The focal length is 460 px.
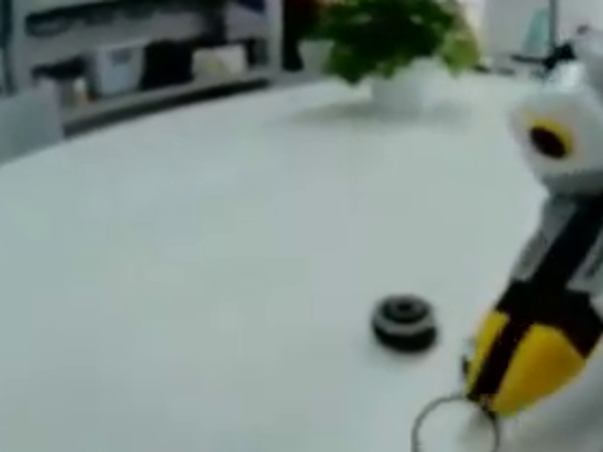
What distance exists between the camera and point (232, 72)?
2.547 m

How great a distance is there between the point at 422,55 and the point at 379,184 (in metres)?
0.459

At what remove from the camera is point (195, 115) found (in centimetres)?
111.4

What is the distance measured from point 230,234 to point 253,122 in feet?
1.847

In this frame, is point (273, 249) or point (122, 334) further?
point (273, 249)

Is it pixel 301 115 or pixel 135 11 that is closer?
pixel 301 115

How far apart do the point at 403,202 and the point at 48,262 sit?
15.54 inches

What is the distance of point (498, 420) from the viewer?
0.217m

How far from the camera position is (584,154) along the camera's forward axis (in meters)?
0.190

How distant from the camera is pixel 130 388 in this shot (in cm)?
26.5

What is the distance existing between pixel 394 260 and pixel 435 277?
0.043 metres

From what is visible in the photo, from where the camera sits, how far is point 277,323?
31.9 cm

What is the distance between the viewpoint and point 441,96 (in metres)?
1.222

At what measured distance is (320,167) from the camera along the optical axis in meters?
0.643

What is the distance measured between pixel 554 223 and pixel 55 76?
2.700m

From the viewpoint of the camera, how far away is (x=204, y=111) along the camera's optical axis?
45.53 inches

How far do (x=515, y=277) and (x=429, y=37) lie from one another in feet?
2.434

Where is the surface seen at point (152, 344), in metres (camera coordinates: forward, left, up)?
(0.304, 0.107, -0.081)

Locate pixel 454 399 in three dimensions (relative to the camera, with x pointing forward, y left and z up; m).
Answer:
(0.234, -0.085, -0.097)

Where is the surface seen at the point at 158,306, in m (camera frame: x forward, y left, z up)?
(0.349, 0.114, -0.061)

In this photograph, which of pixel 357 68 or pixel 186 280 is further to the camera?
pixel 357 68

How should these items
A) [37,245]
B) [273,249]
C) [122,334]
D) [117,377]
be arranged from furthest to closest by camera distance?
[37,245] → [273,249] → [122,334] → [117,377]

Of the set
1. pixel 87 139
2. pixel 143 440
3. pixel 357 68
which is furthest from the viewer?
pixel 87 139
